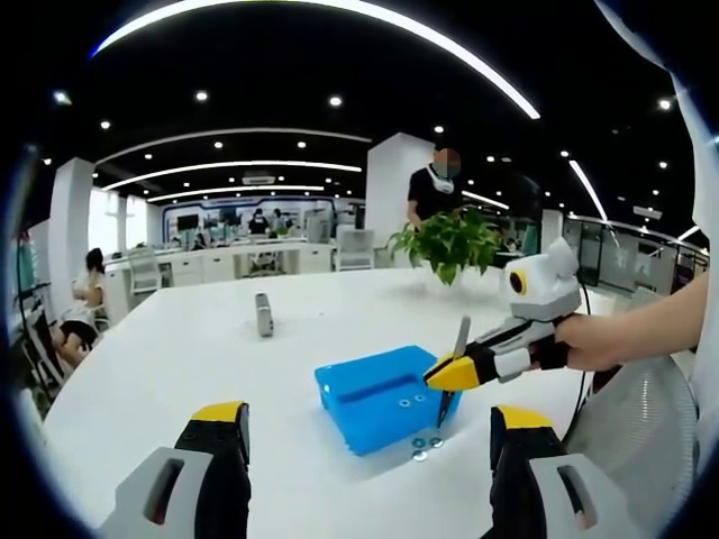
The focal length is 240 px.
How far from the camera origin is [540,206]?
5.064ft

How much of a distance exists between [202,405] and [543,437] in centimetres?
37.0

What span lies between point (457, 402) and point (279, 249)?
2.87m

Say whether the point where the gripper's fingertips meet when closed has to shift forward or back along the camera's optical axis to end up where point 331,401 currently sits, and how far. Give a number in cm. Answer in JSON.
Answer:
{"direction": "forward", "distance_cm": 11.9}

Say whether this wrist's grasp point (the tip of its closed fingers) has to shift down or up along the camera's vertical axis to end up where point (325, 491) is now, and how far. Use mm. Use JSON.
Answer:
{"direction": "down", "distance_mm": 129}

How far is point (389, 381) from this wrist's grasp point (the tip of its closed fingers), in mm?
238

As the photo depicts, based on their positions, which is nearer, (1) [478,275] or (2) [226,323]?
(2) [226,323]

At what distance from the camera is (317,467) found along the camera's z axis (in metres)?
0.19

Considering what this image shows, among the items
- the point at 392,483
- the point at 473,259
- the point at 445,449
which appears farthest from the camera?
the point at 473,259

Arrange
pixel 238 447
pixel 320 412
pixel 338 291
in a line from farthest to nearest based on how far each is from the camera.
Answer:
pixel 338 291, pixel 320 412, pixel 238 447

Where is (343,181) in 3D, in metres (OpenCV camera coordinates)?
(-0.677, -2.558, 4.914)

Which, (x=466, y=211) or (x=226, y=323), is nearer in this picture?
(x=226, y=323)

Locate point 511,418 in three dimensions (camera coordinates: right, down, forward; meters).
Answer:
(0.061, 0.055, 0.081)

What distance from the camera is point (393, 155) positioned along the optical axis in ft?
10.06

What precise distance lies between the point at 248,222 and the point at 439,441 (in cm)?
560.3

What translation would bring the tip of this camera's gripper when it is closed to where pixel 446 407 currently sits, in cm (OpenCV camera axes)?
(7.1, 5.6, 9.8)

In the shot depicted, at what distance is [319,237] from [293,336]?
10.250 feet

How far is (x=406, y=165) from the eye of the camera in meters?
2.97

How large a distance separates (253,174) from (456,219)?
5.45 metres

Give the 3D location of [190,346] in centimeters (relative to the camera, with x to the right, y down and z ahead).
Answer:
(-38.9, 11.1, 38.7)

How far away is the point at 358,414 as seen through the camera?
0.28 meters

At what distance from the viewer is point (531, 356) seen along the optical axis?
0.18 metres

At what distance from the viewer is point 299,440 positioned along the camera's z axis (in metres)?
0.23

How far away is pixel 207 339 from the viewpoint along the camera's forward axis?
427 millimetres

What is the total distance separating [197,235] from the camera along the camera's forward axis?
14.151 ft

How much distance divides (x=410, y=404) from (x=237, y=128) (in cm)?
399.6

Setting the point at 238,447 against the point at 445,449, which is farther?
the point at 445,449
